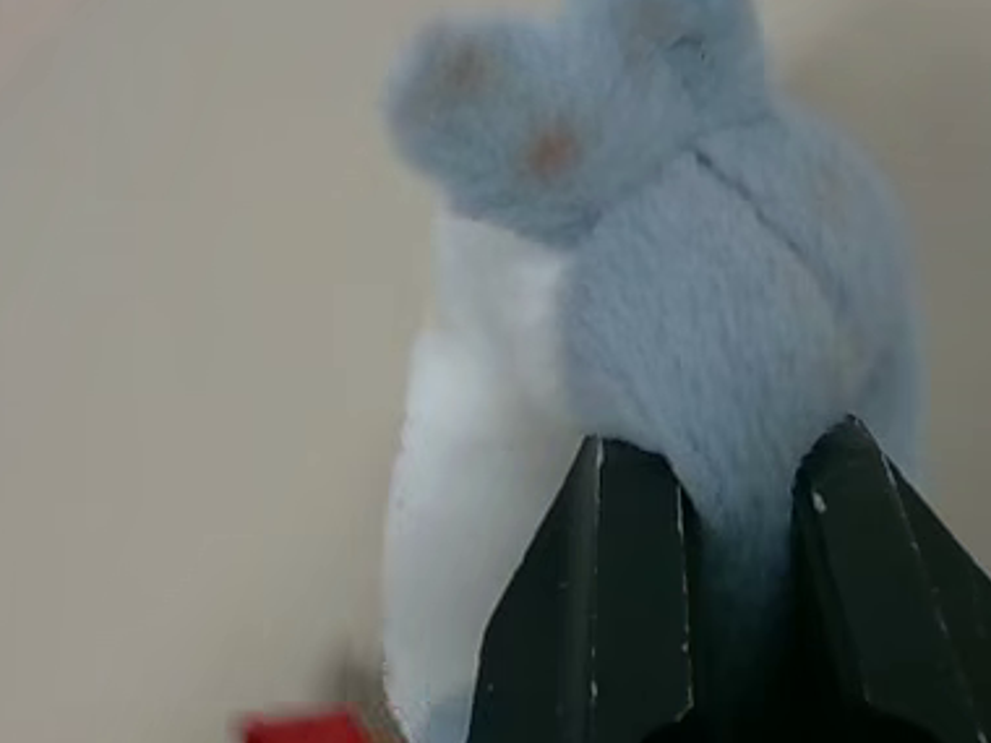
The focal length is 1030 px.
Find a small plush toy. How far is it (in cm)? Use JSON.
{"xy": [676, 267], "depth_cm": 8.3}
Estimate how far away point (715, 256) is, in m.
0.083
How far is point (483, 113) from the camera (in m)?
0.080
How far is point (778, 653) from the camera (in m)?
0.074
